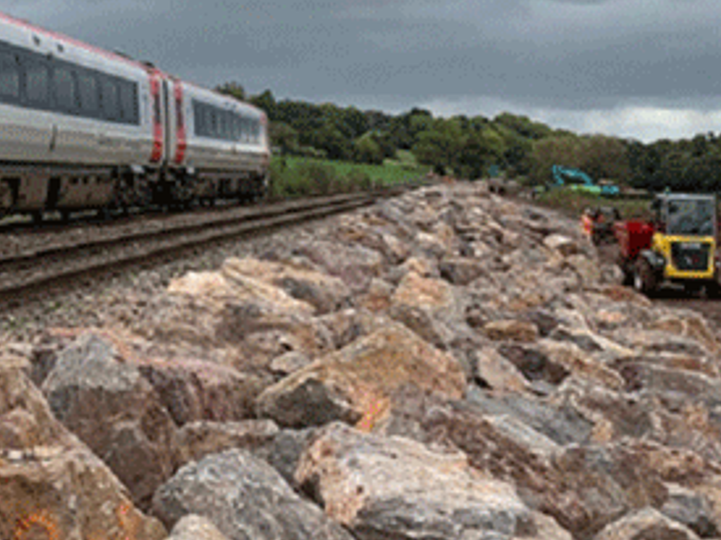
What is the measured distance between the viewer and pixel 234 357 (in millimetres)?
7985

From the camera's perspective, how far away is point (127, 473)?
209 inches

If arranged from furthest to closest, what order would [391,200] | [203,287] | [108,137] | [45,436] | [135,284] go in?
[391,200]
[108,137]
[135,284]
[203,287]
[45,436]

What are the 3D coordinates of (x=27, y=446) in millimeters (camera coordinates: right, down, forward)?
(-1203, 645, 4849)

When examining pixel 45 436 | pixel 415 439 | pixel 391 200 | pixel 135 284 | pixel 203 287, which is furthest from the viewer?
pixel 391 200

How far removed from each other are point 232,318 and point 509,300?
678 cm

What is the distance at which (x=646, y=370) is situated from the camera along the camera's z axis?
1153cm

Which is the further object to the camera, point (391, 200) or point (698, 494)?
point (391, 200)

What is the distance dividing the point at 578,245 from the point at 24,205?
18.0 metres

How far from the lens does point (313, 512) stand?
185 inches

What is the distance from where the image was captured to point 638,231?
30.2 m

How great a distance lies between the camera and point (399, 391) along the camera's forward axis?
662 centimetres

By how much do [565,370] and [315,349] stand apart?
8.34 ft

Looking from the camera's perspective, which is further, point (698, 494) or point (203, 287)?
point (203, 287)

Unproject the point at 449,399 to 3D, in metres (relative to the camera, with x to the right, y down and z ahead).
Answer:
(0.42, 0.63, 6.78)

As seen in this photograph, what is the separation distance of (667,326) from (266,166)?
3531 cm

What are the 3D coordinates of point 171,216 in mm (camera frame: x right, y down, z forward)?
(-4513, -1293, 32553)

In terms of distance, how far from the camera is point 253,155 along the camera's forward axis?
47964 millimetres

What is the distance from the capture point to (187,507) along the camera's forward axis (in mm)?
4653

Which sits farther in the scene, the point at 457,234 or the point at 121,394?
the point at 457,234

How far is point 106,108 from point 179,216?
5525 mm

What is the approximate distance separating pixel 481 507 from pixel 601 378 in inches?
229

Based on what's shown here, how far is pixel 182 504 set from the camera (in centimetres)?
468
